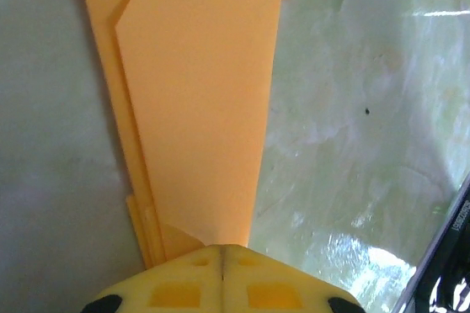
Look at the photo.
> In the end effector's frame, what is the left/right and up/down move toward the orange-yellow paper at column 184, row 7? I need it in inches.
The gripper should go 0.4 in left and 2.4 in up.
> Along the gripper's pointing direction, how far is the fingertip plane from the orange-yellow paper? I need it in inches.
0.3 in forward.
